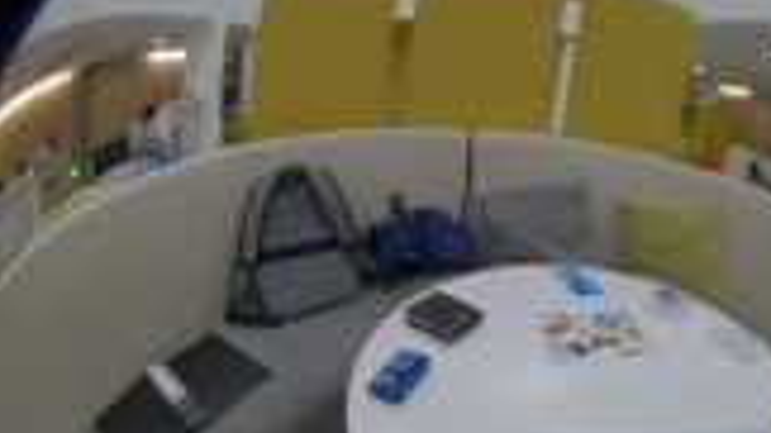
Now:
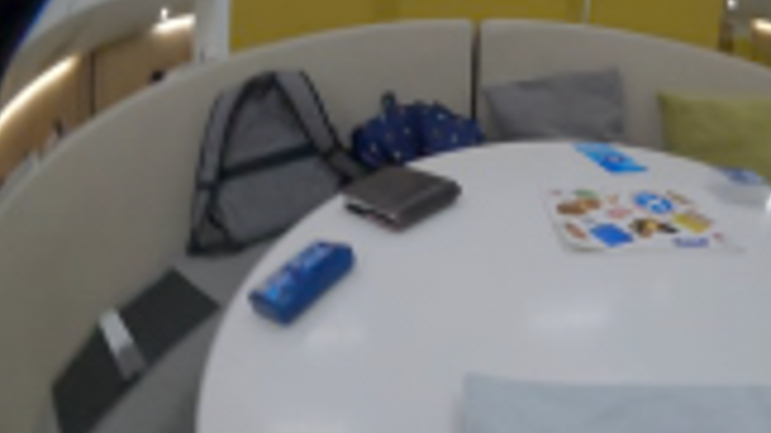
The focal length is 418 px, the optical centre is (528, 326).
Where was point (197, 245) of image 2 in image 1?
[235, 314]
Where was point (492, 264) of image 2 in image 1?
[511, 370]
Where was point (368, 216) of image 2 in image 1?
[426, 331]
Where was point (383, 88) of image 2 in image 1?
[392, 188]
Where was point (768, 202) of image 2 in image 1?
[689, 313]
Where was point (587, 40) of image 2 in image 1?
[562, 153]
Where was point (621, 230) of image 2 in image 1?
[584, 345]
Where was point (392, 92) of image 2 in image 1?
[400, 194]
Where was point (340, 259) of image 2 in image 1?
[422, 364]
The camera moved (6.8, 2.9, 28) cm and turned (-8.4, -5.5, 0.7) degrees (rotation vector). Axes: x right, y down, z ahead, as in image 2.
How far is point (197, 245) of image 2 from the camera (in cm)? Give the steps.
In image 1: (235, 314)
Lens distortion: too large to triangulate
Depth ≈ 75.6 cm
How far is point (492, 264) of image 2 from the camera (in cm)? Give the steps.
In image 1: (511, 370)
Lens distortion: small
Without the rotation = (511, 370) rotated by (8.4, 5.5, -0.7) degrees = (551, 308)
Shift in x = 551 − 492 = 59 px
Pixels from centre = 551 − 528 = 23 px
Depth = (focal length × move right − pixels from centre × move ahead) ÷ shift = (418 × 6.8 − 23 × 28) ÷ 59 = (2842.4 − 644) ÷ 59 = 2198.4 ÷ 59 = 37.3 cm
